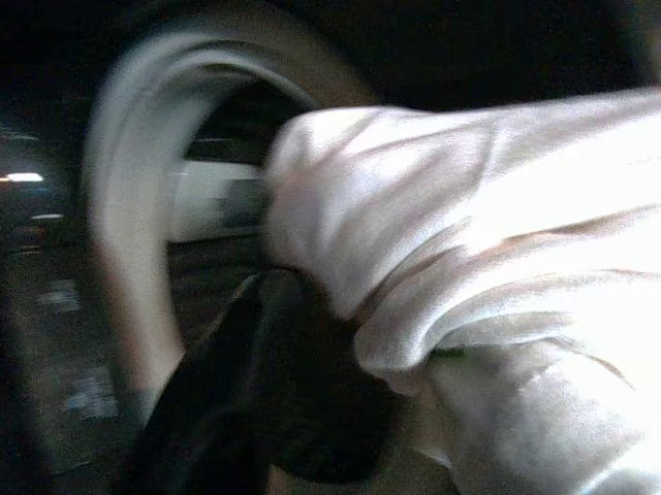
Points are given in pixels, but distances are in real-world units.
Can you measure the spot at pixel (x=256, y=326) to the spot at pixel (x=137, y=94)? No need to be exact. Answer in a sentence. The distance separating the spot at pixel (x=256, y=326) and the spot at pixel (x=137, y=94) is roughly 0.33 m.
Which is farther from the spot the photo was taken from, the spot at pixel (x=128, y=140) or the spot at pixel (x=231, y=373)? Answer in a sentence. As for the spot at pixel (x=128, y=140) and the spot at pixel (x=231, y=373), the farther away is the spot at pixel (x=128, y=140).
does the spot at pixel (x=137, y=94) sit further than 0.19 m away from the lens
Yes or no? yes
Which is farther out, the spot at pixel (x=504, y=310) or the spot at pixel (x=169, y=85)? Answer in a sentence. Comparing the spot at pixel (x=504, y=310) with the spot at pixel (x=169, y=85), the object at greater depth is the spot at pixel (x=169, y=85).
